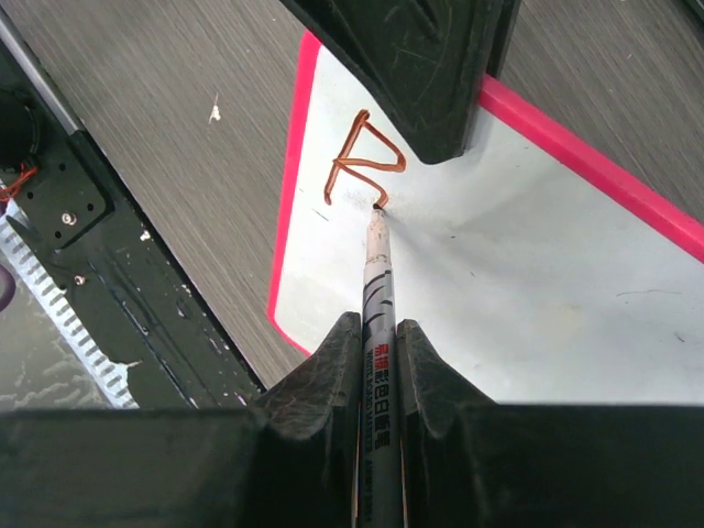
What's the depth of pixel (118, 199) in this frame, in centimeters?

About 40.9cm

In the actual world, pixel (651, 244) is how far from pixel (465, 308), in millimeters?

About 83mm

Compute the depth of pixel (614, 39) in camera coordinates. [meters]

About 0.307m

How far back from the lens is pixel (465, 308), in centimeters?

About 19.0cm

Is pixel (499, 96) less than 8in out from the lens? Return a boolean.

True

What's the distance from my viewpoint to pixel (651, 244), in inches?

About 4.6in

